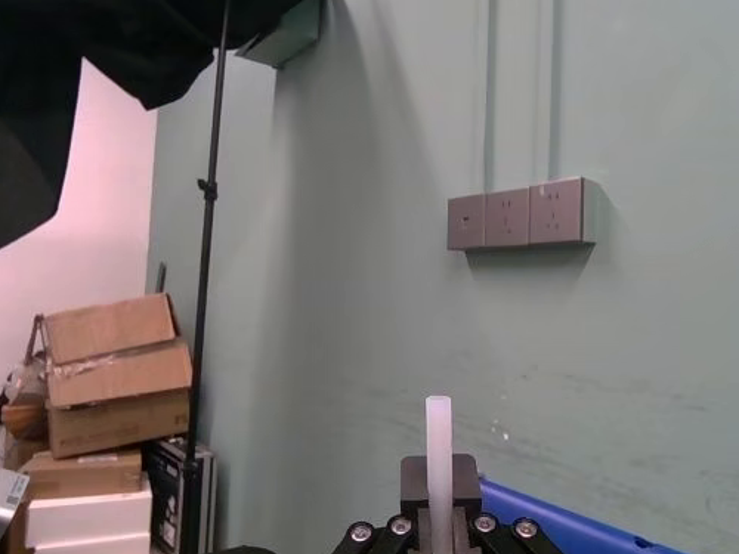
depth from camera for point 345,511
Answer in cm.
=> 124.4 cm
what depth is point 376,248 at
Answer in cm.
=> 119.7 cm
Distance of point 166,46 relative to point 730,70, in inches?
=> 40.1 in
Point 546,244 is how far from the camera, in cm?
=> 80.7 cm
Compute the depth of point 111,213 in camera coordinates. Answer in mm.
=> 2551 mm
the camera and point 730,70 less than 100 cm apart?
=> yes
